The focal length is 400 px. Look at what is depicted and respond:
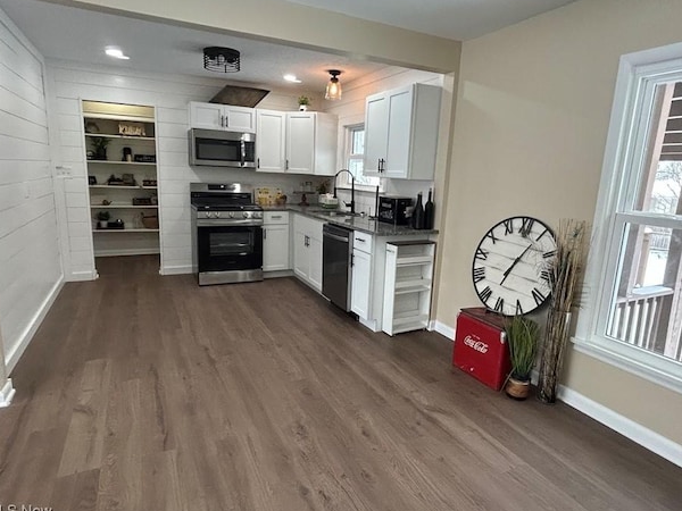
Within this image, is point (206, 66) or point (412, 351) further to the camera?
point (206, 66)

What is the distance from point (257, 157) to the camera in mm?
5228

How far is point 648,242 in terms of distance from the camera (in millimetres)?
2189

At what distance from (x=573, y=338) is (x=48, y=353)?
363 cm

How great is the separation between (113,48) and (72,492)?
3872 millimetres

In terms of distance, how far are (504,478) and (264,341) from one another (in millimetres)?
2038

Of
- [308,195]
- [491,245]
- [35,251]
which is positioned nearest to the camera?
[491,245]

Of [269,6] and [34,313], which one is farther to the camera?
[34,313]

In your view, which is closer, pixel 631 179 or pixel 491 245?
pixel 631 179

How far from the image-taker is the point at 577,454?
6.73 ft

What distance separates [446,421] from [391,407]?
33cm

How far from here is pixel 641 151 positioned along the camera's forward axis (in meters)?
2.15

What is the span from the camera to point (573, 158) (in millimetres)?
2426

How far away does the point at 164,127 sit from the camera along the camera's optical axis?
4.99 metres

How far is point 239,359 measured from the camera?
2976 millimetres

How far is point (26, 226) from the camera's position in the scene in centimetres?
330

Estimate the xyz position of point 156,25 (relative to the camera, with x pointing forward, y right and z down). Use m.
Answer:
(3.16, -1.45, -1.81)

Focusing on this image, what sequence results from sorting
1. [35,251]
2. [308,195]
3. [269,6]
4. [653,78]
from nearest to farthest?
[653,78] < [269,6] < [35,251] < [308,195]

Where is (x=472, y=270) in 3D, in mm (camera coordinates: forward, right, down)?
(3190, 1052, 123)

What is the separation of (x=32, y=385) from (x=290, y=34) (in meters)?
2.77

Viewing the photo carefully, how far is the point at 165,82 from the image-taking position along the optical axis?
4.93 metres

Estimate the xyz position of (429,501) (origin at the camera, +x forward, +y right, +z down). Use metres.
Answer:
(1.73, 0.38, 1.06)

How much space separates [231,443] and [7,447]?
1.07m
